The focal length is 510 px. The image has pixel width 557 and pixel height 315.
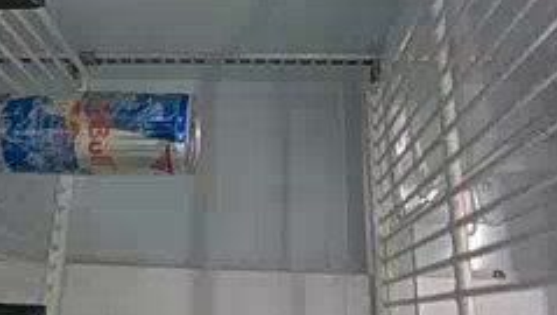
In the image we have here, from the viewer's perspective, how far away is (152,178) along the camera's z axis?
0.472 metres

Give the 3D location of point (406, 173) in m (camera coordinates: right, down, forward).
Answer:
(0.087, 0.011, 0.359)

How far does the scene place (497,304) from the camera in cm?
42.7

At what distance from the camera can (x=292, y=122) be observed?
1.621 feet

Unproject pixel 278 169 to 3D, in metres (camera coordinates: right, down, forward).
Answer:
(-0.001, 0.011, 0.481)

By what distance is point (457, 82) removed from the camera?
0.259 m

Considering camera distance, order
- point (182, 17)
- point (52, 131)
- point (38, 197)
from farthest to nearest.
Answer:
point (38, 197) > point (182, 17) > point (52, 131)

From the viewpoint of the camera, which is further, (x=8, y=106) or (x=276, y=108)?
(x=276, y=108)

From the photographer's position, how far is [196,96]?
496 millimetres

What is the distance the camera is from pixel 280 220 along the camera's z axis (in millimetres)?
467

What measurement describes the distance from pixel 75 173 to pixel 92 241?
16.4cm

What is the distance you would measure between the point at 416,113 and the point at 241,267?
0.207 metres

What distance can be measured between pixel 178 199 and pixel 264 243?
0.090 m

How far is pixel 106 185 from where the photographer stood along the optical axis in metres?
0.467

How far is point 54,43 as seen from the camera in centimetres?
42.2

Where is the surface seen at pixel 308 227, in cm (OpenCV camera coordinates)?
(2.6, 6.4, 46.6)

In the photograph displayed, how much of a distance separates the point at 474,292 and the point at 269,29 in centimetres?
26.7

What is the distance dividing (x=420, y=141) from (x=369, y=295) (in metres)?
0.150

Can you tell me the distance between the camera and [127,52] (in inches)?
18.05

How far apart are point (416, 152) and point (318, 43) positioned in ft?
0.464

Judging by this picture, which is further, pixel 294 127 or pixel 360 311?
pixel 294 127

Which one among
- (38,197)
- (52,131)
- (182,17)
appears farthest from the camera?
(38,197)
